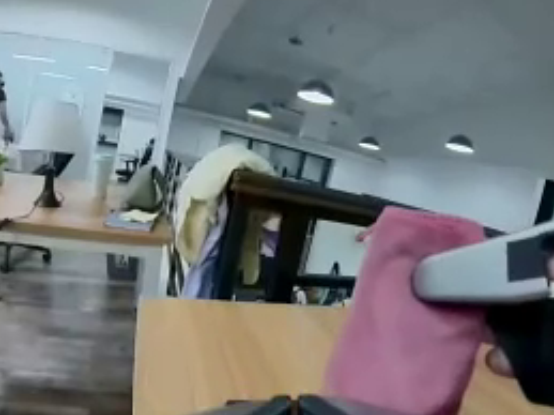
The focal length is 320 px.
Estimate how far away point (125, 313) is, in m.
1.853
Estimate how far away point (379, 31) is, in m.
3.800
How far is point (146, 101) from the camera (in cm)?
442.4
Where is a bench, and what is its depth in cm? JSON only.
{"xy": [212, 356], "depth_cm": 44.8}
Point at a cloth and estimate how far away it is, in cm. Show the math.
Pixel: (398, 313)
Edges: (352, 294), (493, 333)
Span in the image = √((493 − 352)² + (333 − 294)²) = 146 px
Physical span ≈ 8.2 cm
Depth = focal length × physical span ÷ span in the image = 320 × 8.2 ÷ 146 = 18.0 cm
